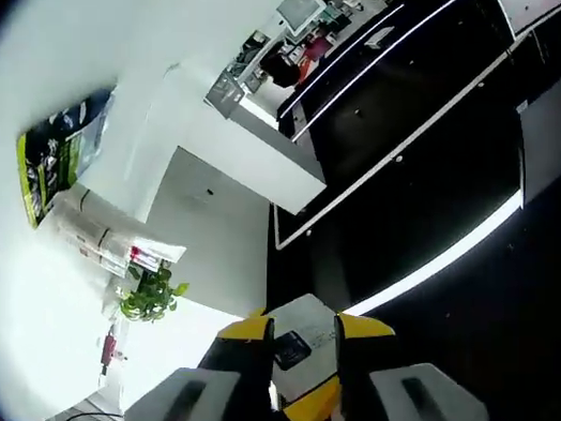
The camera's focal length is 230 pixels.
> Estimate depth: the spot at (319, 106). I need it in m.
The spot at (319, 106) lies at roughly 4.91 m from the camera.
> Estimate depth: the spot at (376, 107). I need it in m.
The spot at (376, 107) lies at roughly 3.31 m from the camera.
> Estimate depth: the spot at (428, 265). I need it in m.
The spot at (428, 265) lies at roughly 1.43 m from the camera.
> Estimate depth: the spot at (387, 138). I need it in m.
The spot at (387, 138) lies at roughly 2.85 m from the camera.
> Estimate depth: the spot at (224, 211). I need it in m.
The spot at (224, 211) lies at roughly 3.57 m from the camera.
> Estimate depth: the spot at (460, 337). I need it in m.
The spot at (460, 337) lies at roughly 1.32 m from the camera.
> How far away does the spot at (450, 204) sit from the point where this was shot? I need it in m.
From where the picture was taken, the spot at (450, 204) is about 1.84 m away.
